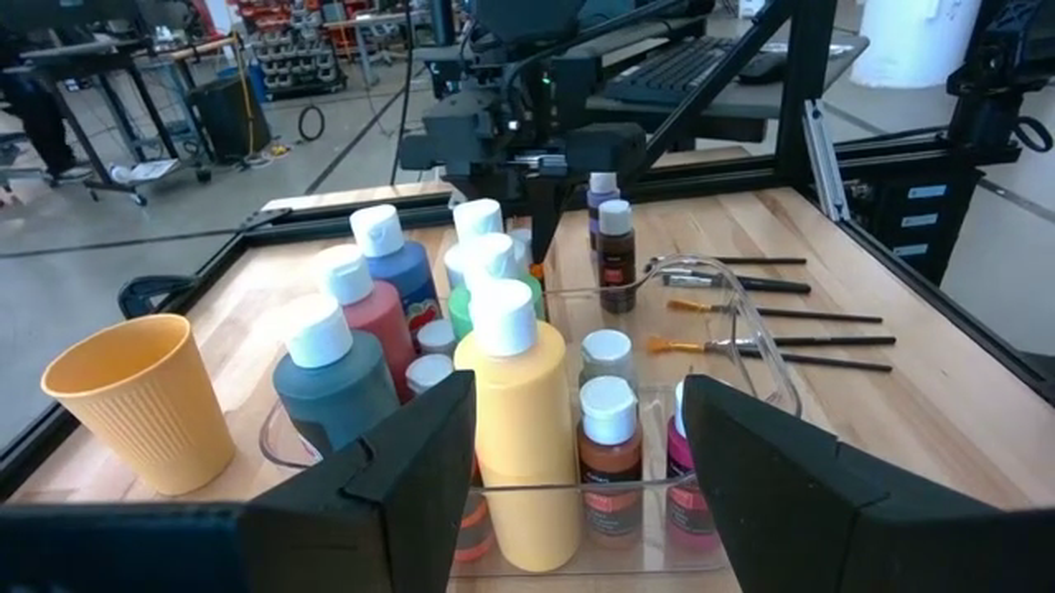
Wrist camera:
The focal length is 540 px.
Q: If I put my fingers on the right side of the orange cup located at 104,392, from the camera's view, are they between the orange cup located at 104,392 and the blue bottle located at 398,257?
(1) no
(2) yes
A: (2)
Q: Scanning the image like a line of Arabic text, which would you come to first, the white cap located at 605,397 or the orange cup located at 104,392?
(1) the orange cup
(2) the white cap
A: (2)
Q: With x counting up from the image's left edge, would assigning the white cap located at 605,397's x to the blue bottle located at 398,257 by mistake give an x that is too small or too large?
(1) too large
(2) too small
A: (1)
